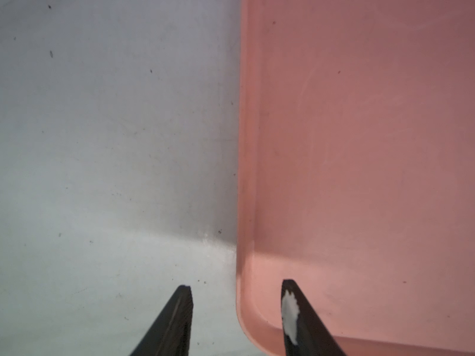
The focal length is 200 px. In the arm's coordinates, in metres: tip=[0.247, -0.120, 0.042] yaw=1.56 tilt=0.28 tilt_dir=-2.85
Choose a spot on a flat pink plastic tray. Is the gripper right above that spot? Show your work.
Flat pink plastic tray: pixel (364, 154)
Where the gripper would land: (226, 252)
Offset right in the picture ≈ 0.071 m
Offset up in the picture ≈ 0.059 m
Picture right, in the arm's axes = (cos(yaw), sin(yaw)) = (cos(1.56), sin(1.56)) = (0.011, 1.000)
Picture up, in the arm's axes = (-sin(yaw), cos(yaw)) = (-1.000, 0.011)
Move = offset right × picture right + offset up × picture up = 0.071 × (0.011, 1.000) + 0.059 × (-1.000, 0.011) = (-0.058, 0.072) m
Goal = tip + move = (0.247, -0.120) + (-0.058, 0.072) = (0.189, -0.048) m
Length of the move = √((-0.058)² + 0.072²) = 0.092 m
Lined up (within 0.02 m)? 0.092 ≥ 0.02, so no
